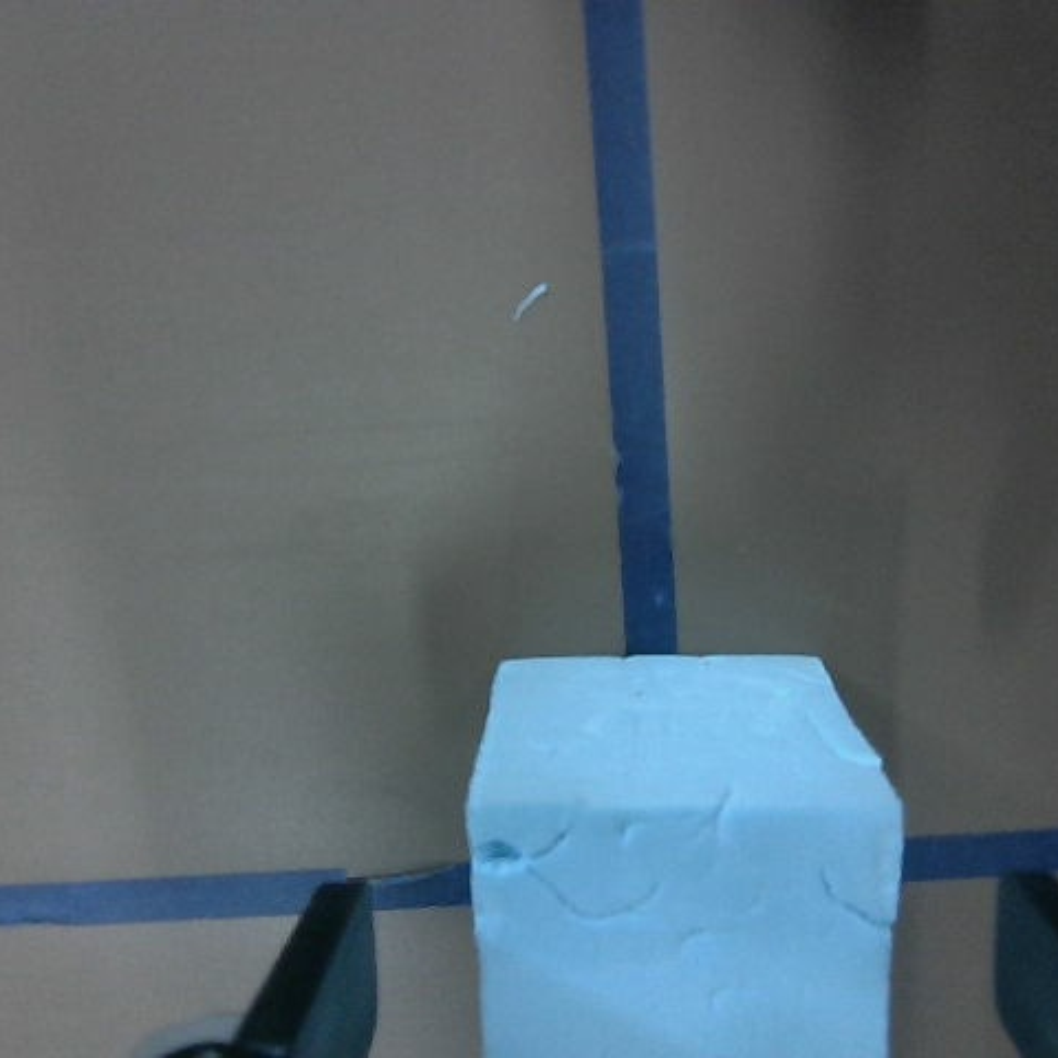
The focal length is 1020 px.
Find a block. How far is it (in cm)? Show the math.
Pixel: (684, 821)
Edges: (472, 857), (900, 857)
Size in the image = 900 − 472 = 428 px
Physical size ≈ 5.8 cm
Depth = focal length × physical size / size in the image = 1020 × 5.8 / 428 = 13.8 cm
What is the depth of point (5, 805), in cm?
20.5
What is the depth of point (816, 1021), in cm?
14.4
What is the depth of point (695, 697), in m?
0.177
